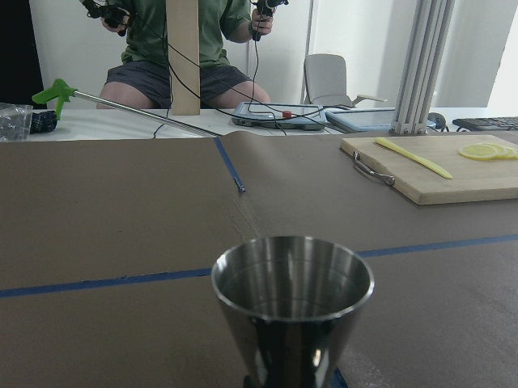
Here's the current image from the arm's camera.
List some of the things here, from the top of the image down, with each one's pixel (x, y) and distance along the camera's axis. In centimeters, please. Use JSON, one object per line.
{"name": "gray office chair", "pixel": [324, 75], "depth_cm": 228.2}
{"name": "green reacher grabber", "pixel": [59, 89], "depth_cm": 108.4}
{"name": "blue gray plastic case", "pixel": [306, 116], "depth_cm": 117.6}
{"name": "clear plastic bag", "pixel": [15, 120], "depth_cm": 84.9}
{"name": "black keyboard", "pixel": [493, 124], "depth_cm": 130.8}
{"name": "blue gray plastic case", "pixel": [371, 124], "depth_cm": 113.0}
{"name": "yellow knife", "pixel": [383, 141], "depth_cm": 63.3}
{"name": "yellow lemon slice", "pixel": [479, 151], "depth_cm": 61.5}
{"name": "wooden cutting board", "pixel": [473, 180], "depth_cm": 51.5}

